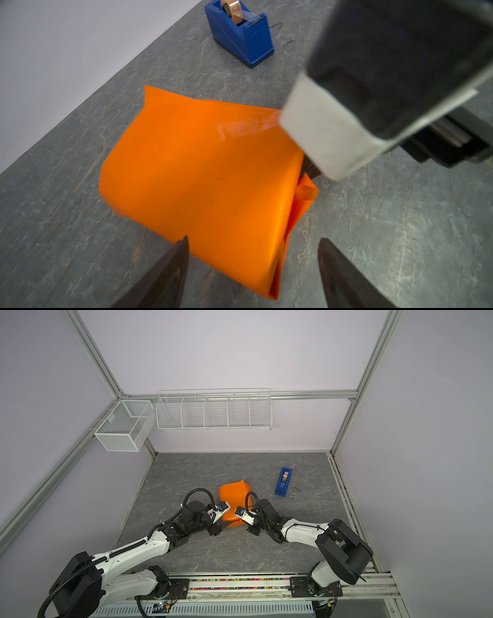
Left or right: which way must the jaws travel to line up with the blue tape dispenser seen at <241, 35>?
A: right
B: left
B: left
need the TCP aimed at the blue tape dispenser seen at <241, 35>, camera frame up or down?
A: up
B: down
A: up
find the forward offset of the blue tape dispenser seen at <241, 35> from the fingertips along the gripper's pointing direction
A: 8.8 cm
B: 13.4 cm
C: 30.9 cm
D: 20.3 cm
C: 30.9 cm
